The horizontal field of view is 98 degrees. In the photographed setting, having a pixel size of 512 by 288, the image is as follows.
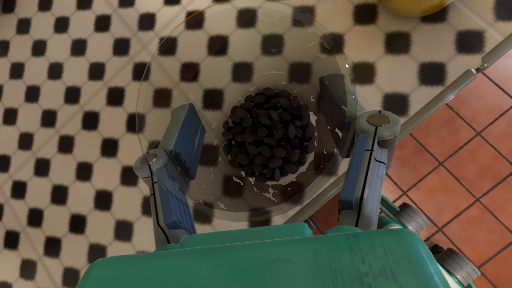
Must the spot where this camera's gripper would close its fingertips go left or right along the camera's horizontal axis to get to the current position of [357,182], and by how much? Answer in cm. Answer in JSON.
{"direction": "right", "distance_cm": 2.9}

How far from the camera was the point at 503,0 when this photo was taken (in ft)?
0.52

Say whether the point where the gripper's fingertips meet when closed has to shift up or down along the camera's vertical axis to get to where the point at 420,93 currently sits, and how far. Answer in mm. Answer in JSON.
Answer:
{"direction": "up", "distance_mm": 20}

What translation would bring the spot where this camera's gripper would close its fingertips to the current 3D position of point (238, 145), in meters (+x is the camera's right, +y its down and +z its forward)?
(-0.014, 0.018, 0.036)

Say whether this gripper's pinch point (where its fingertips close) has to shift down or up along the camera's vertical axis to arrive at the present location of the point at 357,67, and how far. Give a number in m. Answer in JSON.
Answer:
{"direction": "up", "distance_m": 0.042}

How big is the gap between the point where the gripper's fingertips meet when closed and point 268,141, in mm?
25

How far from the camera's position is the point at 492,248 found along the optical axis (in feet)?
3.02

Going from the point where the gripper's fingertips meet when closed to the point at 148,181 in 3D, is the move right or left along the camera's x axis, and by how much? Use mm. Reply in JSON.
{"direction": "left", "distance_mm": 48}

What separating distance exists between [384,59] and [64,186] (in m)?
0.29

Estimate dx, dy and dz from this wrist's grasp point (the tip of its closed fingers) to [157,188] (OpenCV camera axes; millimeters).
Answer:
(-39, 34, -41)

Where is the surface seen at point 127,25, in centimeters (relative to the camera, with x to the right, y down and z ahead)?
(-12.0, -11.1, 20.8)

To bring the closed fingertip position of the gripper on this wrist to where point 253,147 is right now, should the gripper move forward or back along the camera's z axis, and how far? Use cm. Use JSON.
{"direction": "forward", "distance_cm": 2.3}

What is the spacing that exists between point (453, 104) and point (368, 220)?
1265 millimetres

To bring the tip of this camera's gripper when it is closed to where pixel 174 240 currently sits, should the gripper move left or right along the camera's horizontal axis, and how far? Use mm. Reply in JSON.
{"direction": "left", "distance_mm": 29}

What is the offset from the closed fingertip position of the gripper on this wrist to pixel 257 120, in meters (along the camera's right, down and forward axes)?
(-0.001, 0.001, 0.028)

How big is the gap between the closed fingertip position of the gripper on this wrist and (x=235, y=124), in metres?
0.04

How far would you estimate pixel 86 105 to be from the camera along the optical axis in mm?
209

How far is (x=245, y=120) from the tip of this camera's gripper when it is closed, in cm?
2.9

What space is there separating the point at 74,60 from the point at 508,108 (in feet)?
4.78

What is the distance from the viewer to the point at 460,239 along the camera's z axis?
941mm
